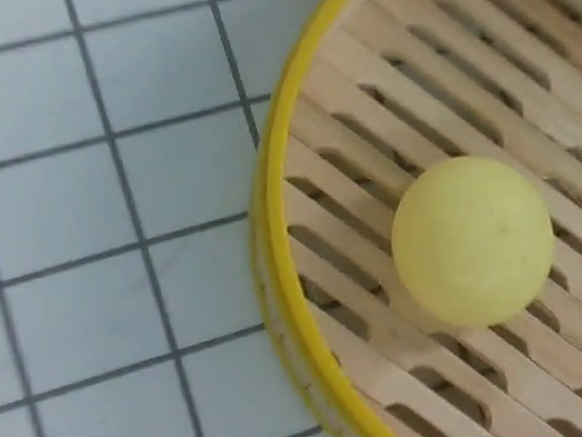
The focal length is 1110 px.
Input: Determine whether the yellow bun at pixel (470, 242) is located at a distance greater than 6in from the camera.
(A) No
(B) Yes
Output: (B) Yes
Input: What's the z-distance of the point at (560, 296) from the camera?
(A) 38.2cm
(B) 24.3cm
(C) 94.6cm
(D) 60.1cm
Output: (A) 38.2cm
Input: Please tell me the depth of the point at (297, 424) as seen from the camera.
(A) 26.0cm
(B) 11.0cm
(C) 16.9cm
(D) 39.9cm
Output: (D) 39.9cm
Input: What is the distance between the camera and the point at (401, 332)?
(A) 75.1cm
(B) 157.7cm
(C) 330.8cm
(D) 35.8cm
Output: (D) 35.8cm
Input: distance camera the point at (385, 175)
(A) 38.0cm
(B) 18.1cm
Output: (A) 38.0cm
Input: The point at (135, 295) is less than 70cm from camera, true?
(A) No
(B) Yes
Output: (B) Yes
